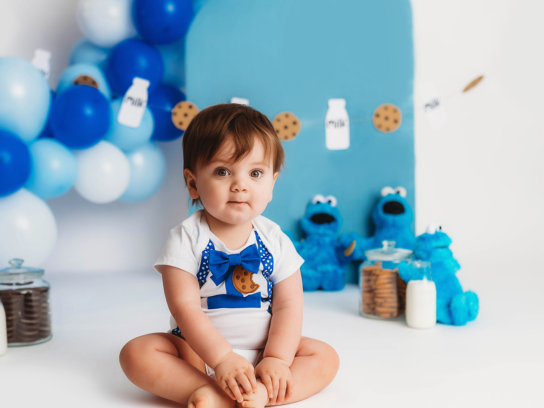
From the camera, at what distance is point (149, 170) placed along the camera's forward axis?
2.17 metres

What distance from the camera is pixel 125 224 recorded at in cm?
247

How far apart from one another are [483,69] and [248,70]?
1017mm

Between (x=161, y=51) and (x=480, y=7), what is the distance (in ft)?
4.52

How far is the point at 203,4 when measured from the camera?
216 centimetres

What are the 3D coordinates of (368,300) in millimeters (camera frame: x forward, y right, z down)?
(1635, 292, 291)

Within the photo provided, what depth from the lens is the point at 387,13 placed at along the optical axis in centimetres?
210

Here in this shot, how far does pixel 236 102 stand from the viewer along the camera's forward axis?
2.21 m

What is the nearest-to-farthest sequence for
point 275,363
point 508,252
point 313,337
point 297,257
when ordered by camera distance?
point 275,363, point 297,257, point 313,337, point 508,252

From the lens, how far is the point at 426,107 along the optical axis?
207cm

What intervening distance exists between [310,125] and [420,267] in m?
0.80

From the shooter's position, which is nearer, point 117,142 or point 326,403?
point 326,403

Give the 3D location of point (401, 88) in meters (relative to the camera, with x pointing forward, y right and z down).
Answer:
(2.11, 0.50, -0.45)

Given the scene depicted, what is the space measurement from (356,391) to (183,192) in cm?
153

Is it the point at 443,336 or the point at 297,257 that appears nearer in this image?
the point at 297,257

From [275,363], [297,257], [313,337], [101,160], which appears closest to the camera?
[275,363]

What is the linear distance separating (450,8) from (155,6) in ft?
4.09

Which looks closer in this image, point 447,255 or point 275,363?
point 275,363

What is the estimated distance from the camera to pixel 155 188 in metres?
2.24

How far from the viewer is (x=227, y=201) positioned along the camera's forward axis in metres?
0.98

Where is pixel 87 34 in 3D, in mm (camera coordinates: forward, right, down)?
(2088, -730, -671)

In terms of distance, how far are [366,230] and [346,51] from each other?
0.70 metres

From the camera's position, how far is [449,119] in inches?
92.7
